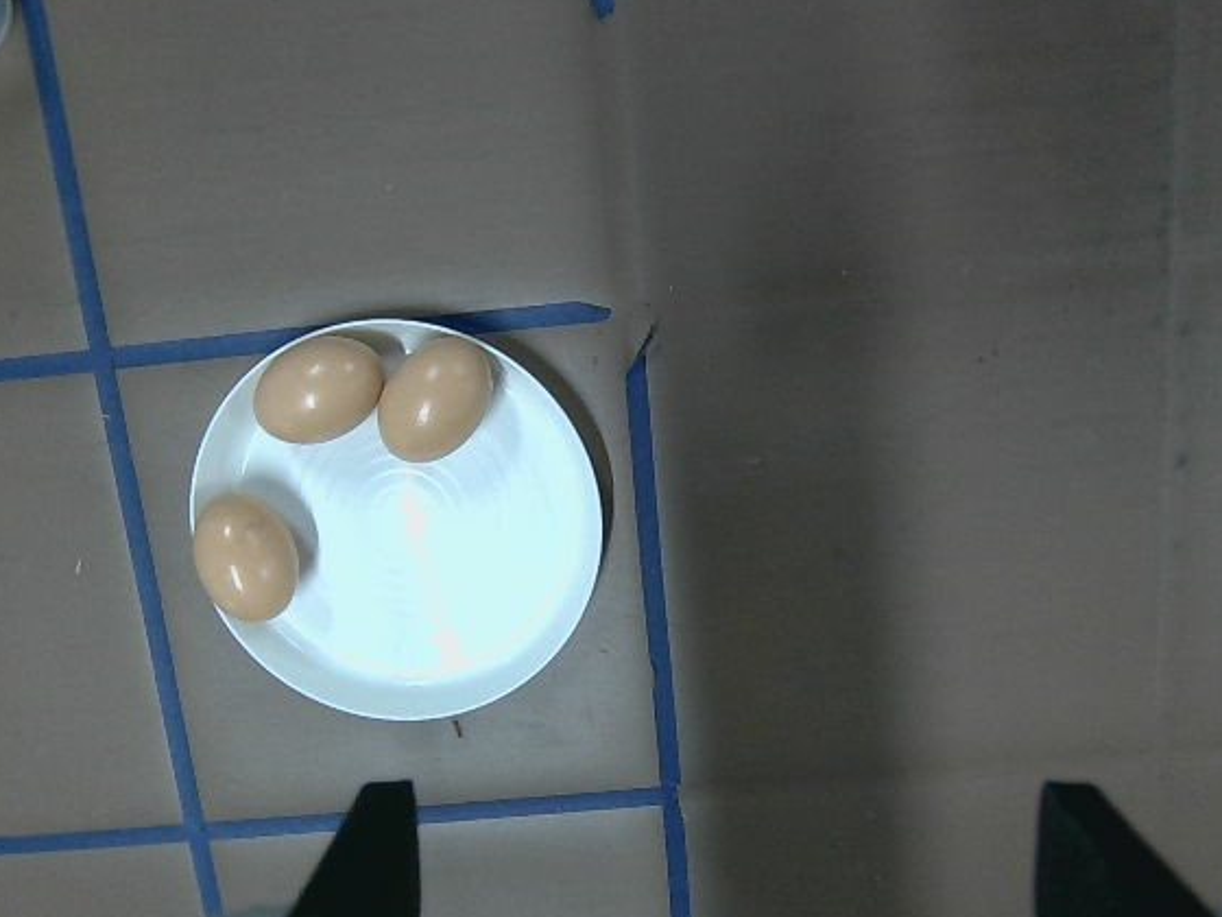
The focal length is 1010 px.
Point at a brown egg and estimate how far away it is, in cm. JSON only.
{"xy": [321, 385], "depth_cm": 41.2}
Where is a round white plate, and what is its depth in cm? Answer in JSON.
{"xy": [448, 570], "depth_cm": 46.1}
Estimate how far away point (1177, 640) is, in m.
0.466
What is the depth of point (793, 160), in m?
0.425
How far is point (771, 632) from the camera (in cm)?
47.0
